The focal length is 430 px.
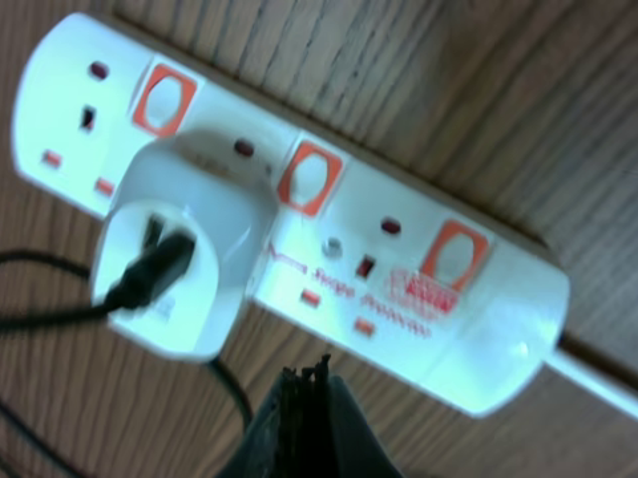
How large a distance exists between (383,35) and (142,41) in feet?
0.265

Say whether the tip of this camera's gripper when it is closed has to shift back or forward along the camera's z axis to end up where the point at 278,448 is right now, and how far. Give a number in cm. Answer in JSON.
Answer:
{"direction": "back", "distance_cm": 3.3}

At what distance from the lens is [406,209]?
0.463 ft

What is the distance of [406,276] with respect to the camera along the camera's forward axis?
0.146m

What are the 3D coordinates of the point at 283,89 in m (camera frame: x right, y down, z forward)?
(-0.013, -0.054, 0.155)

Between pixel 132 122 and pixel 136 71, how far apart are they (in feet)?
0.056

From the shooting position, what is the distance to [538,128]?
14.2cm

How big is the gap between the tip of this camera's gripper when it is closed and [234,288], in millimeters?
47

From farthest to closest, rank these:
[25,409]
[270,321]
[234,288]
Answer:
[25,409] > [270,321] > [234,288]

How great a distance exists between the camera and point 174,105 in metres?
0.142

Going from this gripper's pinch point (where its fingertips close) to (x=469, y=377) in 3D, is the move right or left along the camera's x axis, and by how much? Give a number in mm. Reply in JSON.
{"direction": "right", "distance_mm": 56}

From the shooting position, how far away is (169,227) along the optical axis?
0.119 meters

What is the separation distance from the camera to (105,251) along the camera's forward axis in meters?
0.129

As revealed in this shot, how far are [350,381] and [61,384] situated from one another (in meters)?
0.175

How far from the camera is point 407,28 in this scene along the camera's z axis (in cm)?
13.8

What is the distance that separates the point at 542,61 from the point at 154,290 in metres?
0.134

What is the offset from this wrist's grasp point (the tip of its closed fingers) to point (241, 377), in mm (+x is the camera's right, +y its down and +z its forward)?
(-40, 36, 125)

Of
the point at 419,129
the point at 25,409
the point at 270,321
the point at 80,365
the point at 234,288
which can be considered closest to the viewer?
the point at 234,288

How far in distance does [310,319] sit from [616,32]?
0.447 feet

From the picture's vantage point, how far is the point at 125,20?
0.515 ft

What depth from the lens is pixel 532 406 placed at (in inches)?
7.45

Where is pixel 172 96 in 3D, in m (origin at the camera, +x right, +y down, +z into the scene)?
(-0.048, -0.047, 0.142)

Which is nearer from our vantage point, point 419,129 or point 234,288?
point 234,288

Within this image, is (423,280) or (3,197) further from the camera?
(3,197)

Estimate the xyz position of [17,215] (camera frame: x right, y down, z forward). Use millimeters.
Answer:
(-146, -11, 208)

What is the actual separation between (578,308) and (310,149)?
12.0cm

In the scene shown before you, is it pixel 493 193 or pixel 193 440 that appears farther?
pixel 193 440
